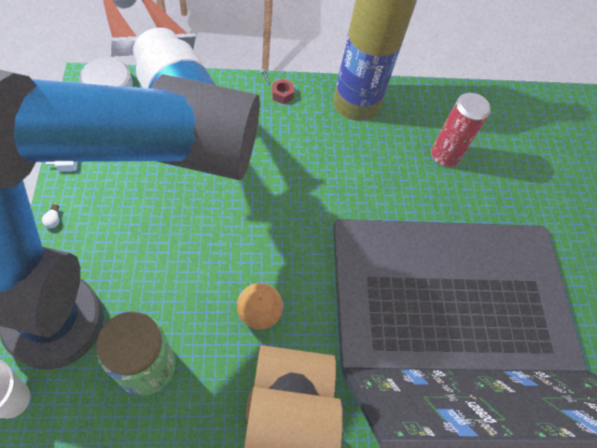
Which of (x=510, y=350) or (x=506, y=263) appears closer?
(x=510, y=350)

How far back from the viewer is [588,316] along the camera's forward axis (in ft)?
2.619

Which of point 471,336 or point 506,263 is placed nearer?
point 471,336

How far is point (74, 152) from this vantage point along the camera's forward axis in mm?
471

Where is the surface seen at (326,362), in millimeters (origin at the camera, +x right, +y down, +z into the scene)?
(28, 138, 517)

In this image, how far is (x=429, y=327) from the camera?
753 millimetres

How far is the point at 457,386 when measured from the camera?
0.653m

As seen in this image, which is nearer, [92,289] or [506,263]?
[92,289]

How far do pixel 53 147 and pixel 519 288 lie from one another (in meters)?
0.671

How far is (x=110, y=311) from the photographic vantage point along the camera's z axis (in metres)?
0.731

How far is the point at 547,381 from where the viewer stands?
690 millimetres

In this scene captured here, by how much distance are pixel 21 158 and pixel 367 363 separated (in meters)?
0.501

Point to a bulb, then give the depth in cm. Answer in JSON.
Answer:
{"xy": [51, 217], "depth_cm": 76.8}

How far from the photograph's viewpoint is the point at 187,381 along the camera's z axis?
0.696 meters

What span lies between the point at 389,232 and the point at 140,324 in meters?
0.409

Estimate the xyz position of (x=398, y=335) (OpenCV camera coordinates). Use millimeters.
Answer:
(143, 159, 742)

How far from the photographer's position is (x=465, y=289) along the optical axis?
787 mm

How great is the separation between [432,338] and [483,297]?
0.355ft

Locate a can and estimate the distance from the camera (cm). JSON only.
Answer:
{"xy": [460, 129], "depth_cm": 82.1}

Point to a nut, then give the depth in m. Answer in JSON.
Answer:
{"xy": [283, 86], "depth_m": 0.950}
